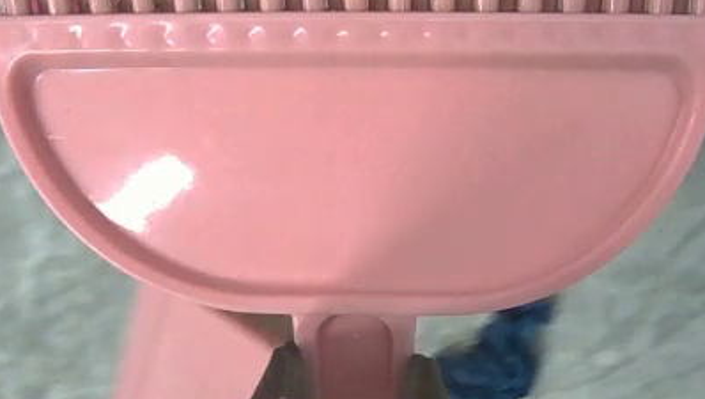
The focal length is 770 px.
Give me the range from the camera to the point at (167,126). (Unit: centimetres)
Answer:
about 11.4 cm
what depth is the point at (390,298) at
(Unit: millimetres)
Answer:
about 119 mm
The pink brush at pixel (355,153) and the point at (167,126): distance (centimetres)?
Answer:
about 2.7 cm
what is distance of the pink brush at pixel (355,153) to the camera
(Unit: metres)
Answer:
about 0.112 m
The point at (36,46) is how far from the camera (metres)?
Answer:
about 0.111 m
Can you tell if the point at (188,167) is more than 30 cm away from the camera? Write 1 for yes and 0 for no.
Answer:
0
